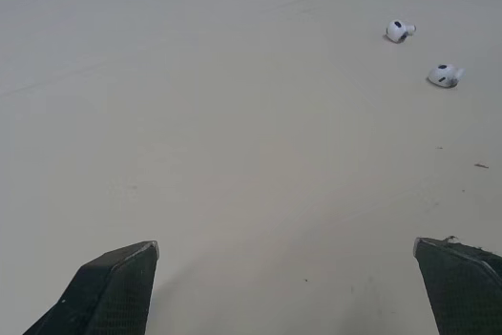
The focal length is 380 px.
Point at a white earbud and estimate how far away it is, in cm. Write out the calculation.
Pixel: (398, 30)
Opposite edges: (388, 27), (410, 35)
Apparent span = sqrt((410 - 388)^2 + (35 - 27)^2) = 23 px
Real span: about 1.9 cm
Distance from the camera = focal length * real span / apparent span = 380 * 1.9 / 23 = 31.4 cm
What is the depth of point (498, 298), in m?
0.068
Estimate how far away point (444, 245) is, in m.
0.092
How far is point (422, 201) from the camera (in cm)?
17.3
